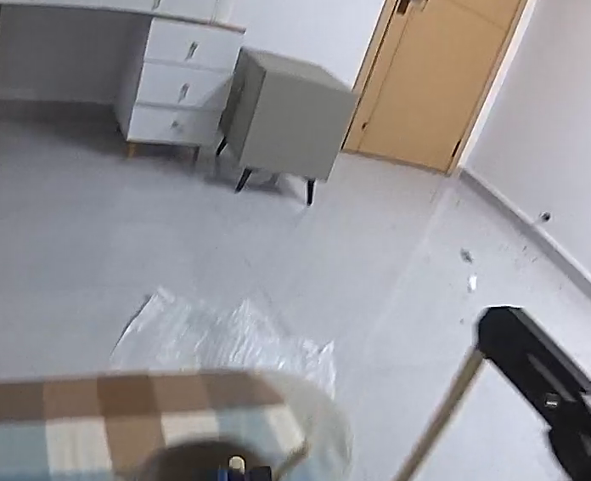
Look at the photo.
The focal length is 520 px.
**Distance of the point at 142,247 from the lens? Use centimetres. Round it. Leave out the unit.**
142

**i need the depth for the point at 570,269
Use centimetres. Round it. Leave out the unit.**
255

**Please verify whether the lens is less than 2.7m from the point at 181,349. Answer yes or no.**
Yes

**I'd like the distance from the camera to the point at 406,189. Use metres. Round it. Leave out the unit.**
2.65

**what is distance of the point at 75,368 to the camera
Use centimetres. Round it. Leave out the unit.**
97

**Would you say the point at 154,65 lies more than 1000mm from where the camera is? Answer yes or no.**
Yes

